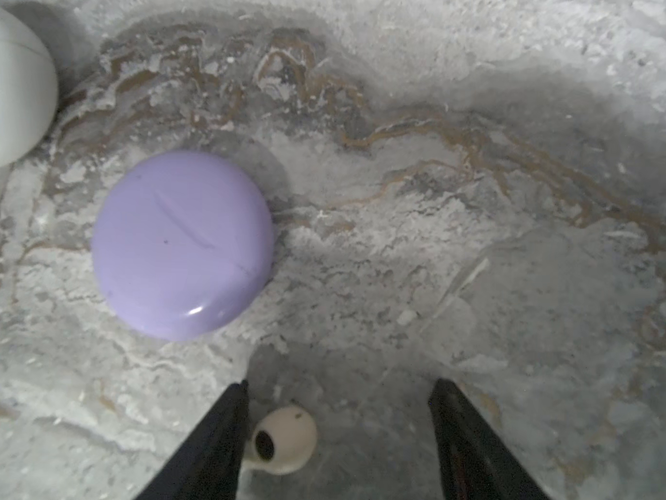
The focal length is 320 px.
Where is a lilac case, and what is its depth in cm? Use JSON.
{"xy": [181, 244], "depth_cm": 8.6}
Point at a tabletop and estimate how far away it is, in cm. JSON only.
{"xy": [525, 114], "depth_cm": 10.6}
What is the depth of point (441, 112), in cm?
10.7
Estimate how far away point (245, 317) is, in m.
0.102
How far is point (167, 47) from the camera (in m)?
0.112
